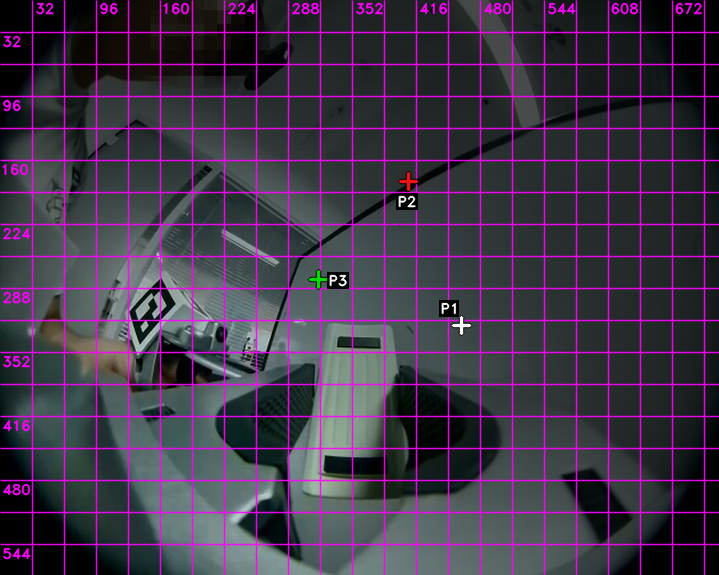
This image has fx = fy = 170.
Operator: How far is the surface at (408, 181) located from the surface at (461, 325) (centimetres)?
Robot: approx. 246.2 centimeters
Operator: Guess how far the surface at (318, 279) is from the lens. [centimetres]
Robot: approx. 38.6 centimeters
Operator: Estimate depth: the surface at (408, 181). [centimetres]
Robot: approx. 203.5 centimeters
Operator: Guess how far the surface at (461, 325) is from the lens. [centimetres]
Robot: approx. 13.8 centimeters
